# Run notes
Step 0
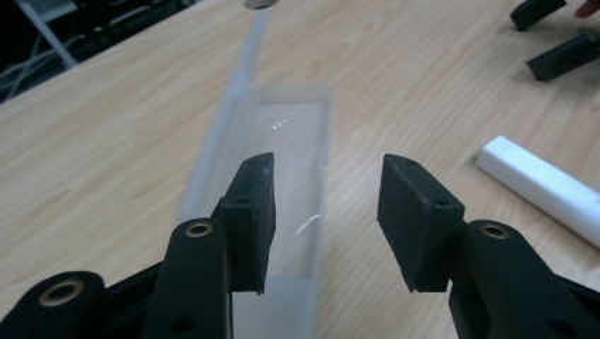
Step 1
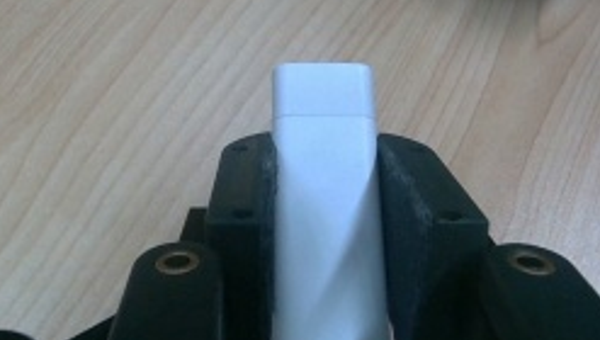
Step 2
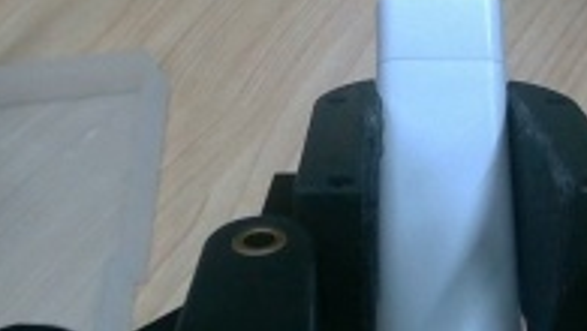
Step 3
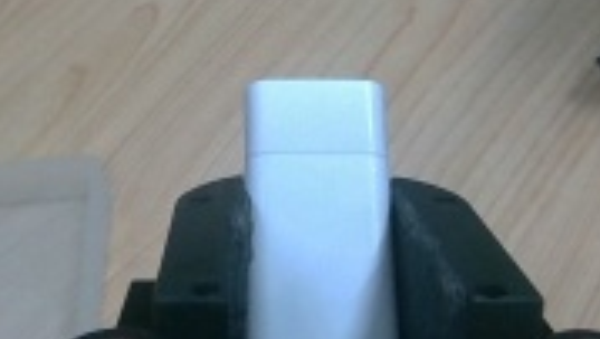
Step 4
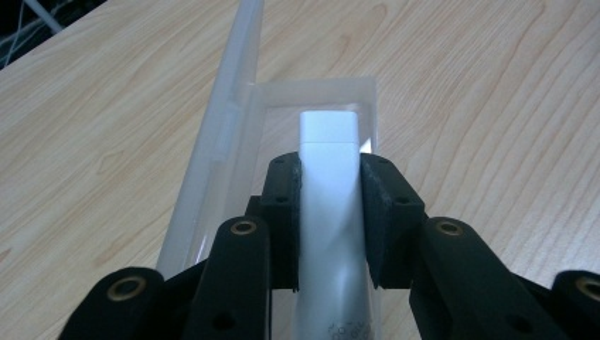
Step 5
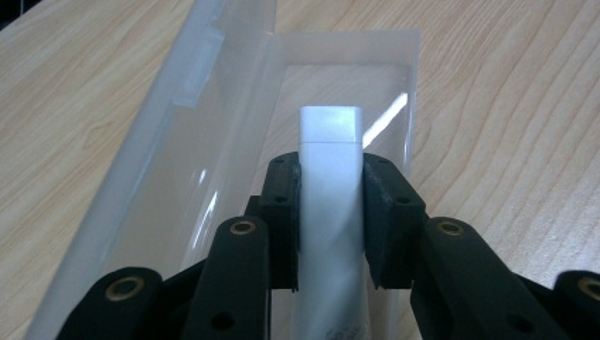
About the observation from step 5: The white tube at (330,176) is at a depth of 0.09 m.
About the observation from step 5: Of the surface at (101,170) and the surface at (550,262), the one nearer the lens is the surface at (550,262).
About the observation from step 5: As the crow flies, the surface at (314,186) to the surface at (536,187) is 0.09 m.
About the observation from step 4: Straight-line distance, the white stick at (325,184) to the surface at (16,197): 0.22 m.
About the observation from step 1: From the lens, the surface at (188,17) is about 0.19 m away.
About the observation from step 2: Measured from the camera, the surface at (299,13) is 0.24 m away.
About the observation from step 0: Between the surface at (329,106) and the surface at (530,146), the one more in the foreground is the surface at (530,146).
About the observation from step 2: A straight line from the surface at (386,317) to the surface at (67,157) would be 0.17 m long.
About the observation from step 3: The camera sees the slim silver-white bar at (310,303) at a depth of 0.09 m.
